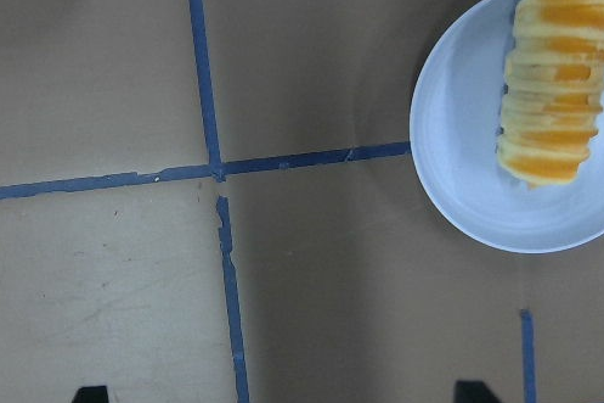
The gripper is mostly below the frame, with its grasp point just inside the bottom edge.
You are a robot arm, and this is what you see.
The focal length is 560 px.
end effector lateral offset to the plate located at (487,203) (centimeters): 19.2 to the right
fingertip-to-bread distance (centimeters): 34.2
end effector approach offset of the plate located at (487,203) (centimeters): 29.3
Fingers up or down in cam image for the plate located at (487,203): up
